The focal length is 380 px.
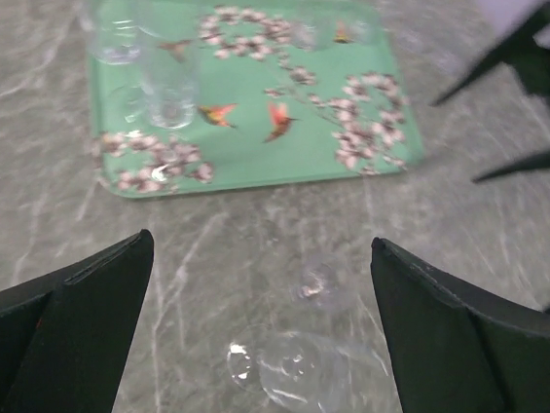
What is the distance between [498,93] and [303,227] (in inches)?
18.42

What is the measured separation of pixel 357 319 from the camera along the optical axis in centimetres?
47.9

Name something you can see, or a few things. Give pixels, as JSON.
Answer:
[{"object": "tumbler", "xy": [165, 94]}, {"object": "stemmed glass", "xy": [307, 382]}]

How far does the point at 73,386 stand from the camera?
0.311 ft

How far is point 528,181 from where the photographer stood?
62.6 cm

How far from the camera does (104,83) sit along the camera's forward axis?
0.482 metres

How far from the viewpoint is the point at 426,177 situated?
1.882ft

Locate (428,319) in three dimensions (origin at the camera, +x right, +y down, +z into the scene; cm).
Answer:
(3.8, 2.8, 9.4)

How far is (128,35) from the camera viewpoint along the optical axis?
51.1cm

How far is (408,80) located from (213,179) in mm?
375

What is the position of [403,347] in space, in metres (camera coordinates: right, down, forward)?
(0.038, 0.042, 0.113)

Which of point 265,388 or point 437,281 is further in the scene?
point 265,388

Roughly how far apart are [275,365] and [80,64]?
1.462 ft

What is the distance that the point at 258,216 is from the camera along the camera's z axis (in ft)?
1.592

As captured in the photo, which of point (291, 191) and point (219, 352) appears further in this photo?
point (291, 191)

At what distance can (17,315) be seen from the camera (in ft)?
0.245

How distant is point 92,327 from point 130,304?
0.026 m

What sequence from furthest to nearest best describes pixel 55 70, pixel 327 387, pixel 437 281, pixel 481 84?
1. pixel 481 84
2. pixel 55 70
3. pixel 327 387
4. pixel 437 281
